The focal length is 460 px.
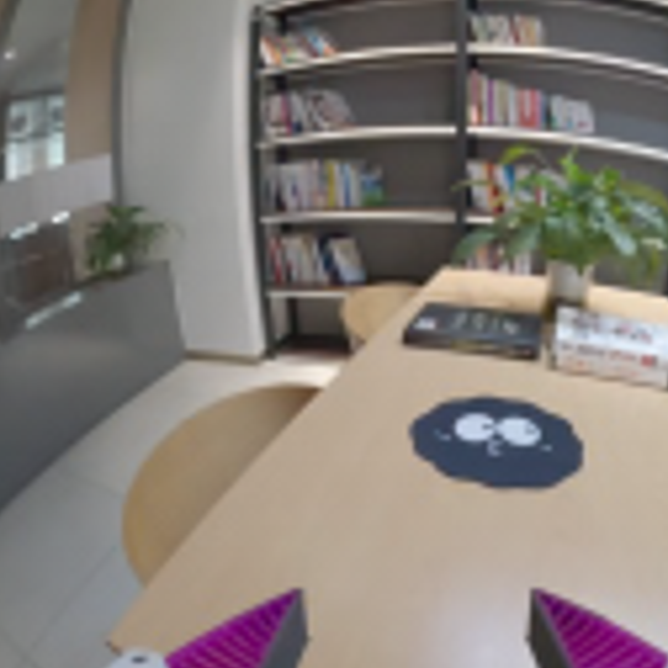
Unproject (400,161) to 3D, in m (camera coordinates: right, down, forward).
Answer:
(0.324, -0.947, 2.387)

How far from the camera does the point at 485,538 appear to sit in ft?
1.276

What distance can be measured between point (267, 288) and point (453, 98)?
1.463 meters

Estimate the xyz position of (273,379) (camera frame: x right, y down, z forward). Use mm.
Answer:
(-344, 241, 2580)

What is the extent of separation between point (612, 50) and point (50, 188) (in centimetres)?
313.9

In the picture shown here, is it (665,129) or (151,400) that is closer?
(665,129)

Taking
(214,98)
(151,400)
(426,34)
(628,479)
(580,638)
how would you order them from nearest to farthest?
(580,638) < (628,479) < (426,34) < (214,98) < (151,400)

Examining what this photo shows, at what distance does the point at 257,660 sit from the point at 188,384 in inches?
105.92

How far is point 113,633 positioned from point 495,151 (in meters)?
2.407

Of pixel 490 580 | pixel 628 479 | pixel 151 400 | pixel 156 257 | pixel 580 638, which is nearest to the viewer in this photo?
pixel 580 638

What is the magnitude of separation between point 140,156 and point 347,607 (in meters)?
2.958

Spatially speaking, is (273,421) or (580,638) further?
(273,421)

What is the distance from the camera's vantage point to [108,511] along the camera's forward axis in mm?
1643

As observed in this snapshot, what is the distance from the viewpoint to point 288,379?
8.384ft

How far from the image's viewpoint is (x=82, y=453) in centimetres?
206.3

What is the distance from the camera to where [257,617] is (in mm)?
126

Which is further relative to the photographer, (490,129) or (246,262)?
(246,262)

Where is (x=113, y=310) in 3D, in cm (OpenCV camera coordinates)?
(-124.0, -18.0, 240.0)

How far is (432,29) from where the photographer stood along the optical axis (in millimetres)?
2008

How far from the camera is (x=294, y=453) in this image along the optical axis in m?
0.556

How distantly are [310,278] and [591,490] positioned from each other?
7.590ft

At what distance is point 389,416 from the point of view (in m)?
0.616

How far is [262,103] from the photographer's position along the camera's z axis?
2.368m
